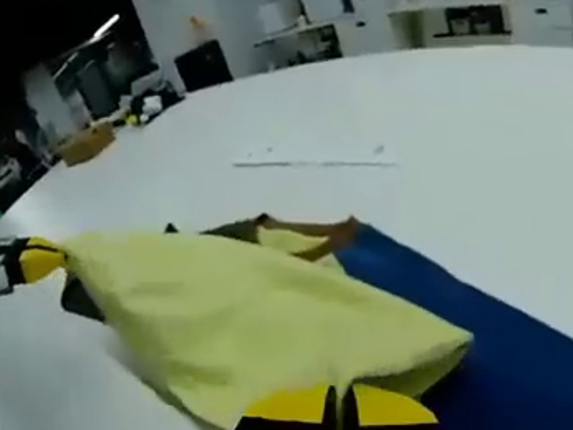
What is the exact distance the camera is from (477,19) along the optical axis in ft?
11.045

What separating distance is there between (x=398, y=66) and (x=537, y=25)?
1551 mm

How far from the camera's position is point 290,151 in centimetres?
56.0

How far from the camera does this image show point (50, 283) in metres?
0.526

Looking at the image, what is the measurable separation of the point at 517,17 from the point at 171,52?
2.875 meters

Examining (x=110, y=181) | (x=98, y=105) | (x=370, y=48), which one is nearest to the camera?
(x=110, y=181)

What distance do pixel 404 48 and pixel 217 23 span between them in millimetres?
1505

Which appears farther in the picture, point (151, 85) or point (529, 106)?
point (151, 85)

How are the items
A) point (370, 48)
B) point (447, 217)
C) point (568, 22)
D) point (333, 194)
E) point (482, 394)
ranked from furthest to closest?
point (370, 48), point (568, 22), point (333, 194), point (447, 217), point (482, 394)

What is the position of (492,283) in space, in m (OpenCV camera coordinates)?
(0.161, 0.055, 0.239)

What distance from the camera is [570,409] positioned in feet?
0.441

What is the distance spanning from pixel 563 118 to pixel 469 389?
1.386ft

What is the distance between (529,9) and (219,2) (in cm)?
231.1

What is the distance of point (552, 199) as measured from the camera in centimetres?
27.6

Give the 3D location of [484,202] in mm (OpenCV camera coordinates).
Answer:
(197, -13, 312)

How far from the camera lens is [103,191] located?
2.633ft

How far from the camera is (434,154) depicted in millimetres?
411

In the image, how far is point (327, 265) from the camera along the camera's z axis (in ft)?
1.046

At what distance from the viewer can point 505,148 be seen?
1.209 feet

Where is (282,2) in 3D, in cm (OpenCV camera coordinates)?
(-8.0, -164.8, 237.2)

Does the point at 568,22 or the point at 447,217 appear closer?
the point at 447,217

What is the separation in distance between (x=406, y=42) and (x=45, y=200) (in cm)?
235.1

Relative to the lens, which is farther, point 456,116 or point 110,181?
point 110,181
